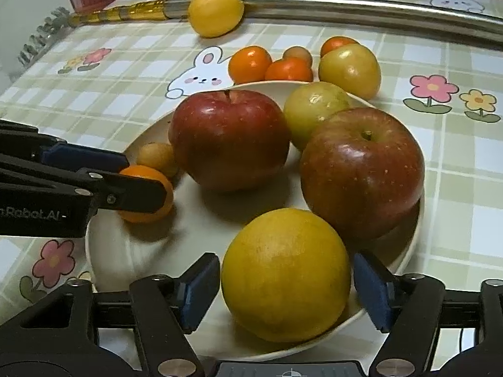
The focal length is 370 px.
With the gripper camera view in mind, would the lemon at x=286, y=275 be wider than 3 centimeters?
A: Yes B: No
=> A
If the red apple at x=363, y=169 were picked up and set down at the lemon, which way would it have moved across the image: left or right?
A: left B: right
=> A
The yellow-green fruit at x=313, y=102 is fixed in place. Closer to the camera or farther from it: which way does the lemon have to go to reach it?
A: farther B: closer
=> A
Within the camera frame, is the red apple situated up or down from the lemon?
A: down B: up
=> B
Image-space vertical direction of the red apple relative to the yellow-green fruit at x=313, y=102: up or down?
A: down B: up
=> A
